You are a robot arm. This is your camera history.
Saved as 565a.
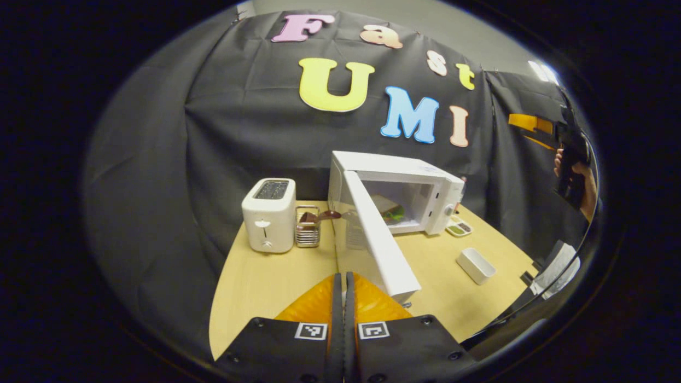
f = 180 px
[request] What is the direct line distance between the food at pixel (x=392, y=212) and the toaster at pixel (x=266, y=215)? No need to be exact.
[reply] About 463mm.
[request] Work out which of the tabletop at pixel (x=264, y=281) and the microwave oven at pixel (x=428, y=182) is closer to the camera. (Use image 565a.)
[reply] The tabletop.
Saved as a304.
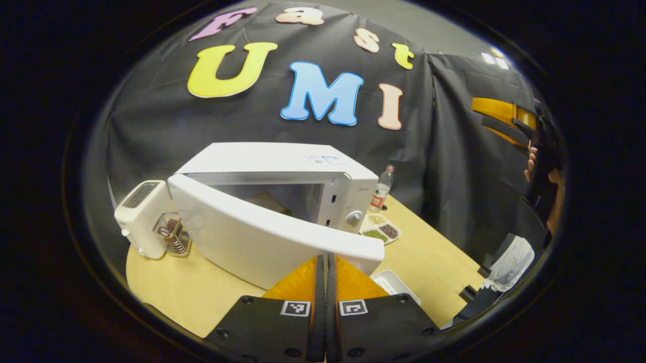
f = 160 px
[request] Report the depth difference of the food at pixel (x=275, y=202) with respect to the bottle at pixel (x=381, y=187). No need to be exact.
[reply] About -141mm.
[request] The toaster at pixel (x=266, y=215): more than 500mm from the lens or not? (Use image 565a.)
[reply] No.
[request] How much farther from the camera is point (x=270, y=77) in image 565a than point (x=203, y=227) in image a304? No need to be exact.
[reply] 355mm.
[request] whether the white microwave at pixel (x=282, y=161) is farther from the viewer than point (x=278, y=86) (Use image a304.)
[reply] No.
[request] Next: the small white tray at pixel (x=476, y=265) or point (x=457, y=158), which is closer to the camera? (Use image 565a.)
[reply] The small white tray at pixel (x=476, y=265).
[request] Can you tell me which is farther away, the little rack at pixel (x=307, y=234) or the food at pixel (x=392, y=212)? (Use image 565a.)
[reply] The food.
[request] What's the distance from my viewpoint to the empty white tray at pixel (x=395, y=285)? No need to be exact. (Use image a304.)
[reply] About 307mm.
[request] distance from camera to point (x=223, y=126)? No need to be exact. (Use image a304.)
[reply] About 461mm.
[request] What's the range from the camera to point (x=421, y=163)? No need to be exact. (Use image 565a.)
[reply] About 661mm.
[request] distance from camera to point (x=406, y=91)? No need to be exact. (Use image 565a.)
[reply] About 711mm.
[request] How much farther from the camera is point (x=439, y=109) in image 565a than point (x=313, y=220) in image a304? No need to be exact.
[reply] 339mm.
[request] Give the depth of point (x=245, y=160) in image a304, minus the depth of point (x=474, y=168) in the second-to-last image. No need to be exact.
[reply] -634mm.
